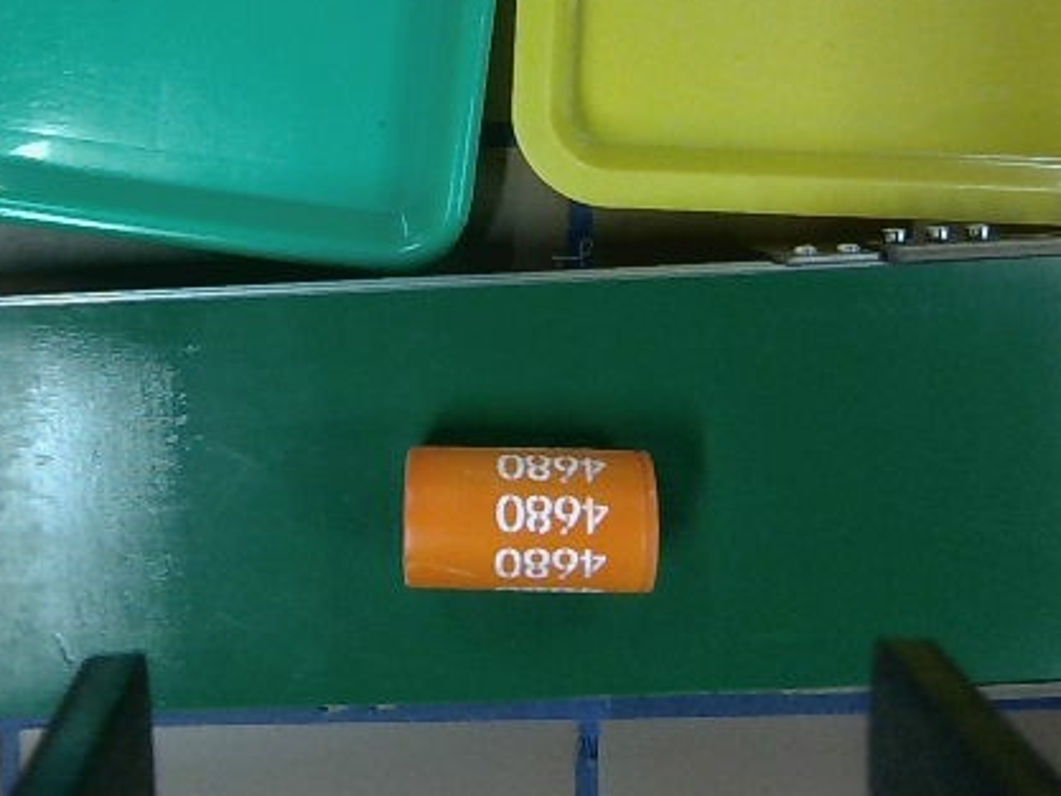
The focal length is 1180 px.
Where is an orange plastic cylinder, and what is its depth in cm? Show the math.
Pixel: (497, 520)
Edges: (406, 517), (658, 521)
Size in pixels = √((658 − 406)² + (521 − 517)²) = 252 px
True size ≈ 8.2 cm
Depth = focal length × true size / size in pixels = 1180 × 8.2 / 252 = 38.4 cm
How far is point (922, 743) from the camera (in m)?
0.130
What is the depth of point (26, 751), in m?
0.494
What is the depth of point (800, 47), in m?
0.456
